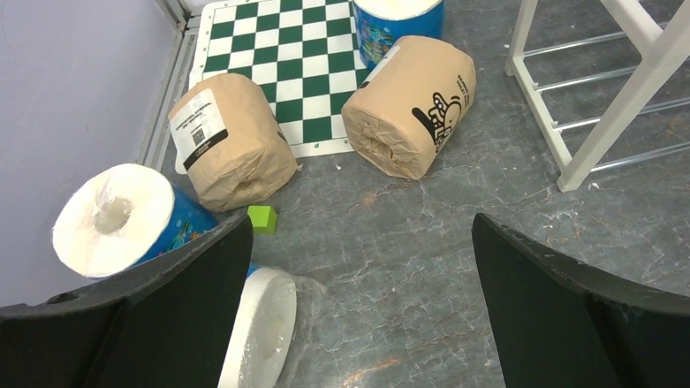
**would moving the tan paper-wrapped roll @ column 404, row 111 left put more distance between it and the gripper?
a: No
b: Yes**
a

**Quick check: is the hand left or right of the small green block @ column 263, row 216 in the frame?
a: left
b: right**
b

**On screen, must the tan paper-wrapped roll move down or up to reach the small green block @ column 263, row 216?
a: down
b: up**
a

